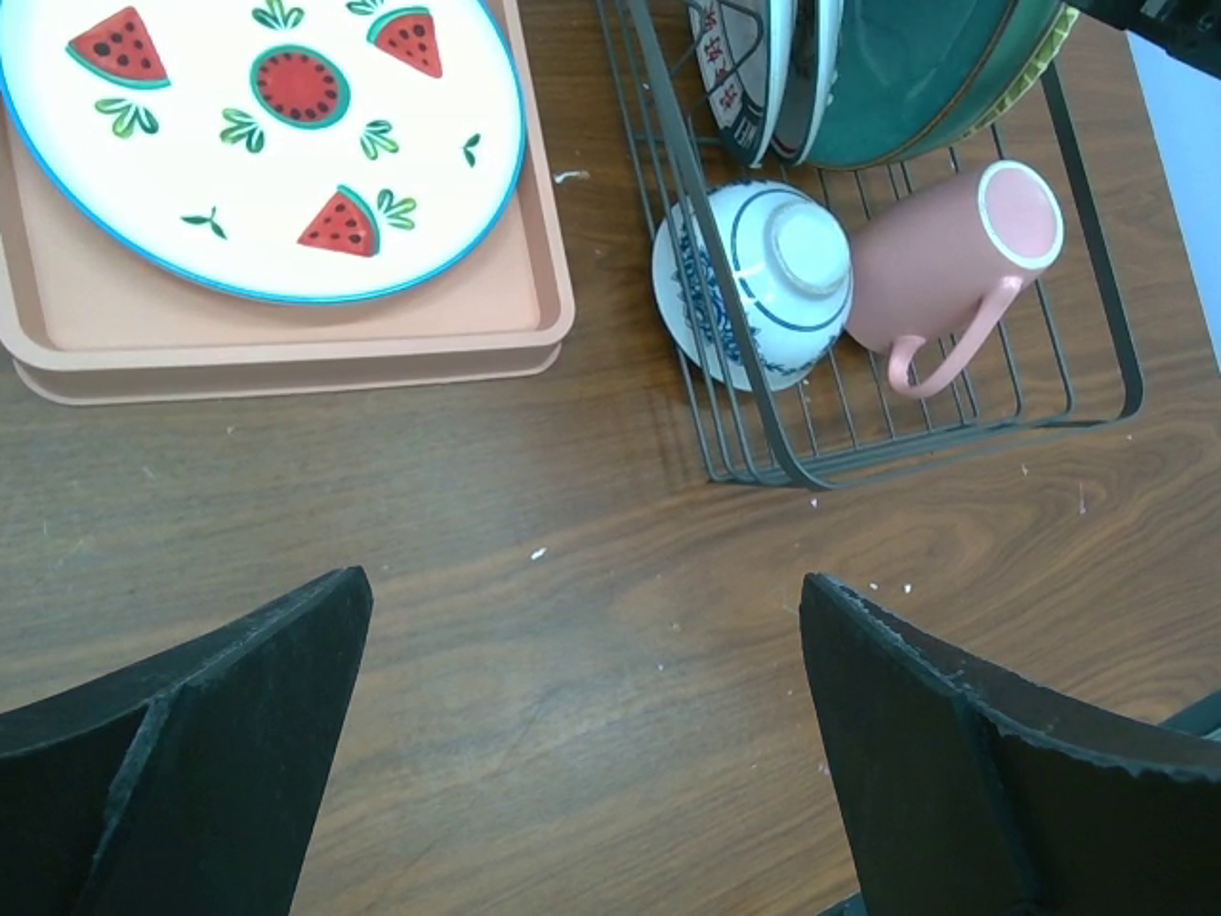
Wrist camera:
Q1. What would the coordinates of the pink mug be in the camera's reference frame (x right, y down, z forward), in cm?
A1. (16.1, -10.2, 36.6)

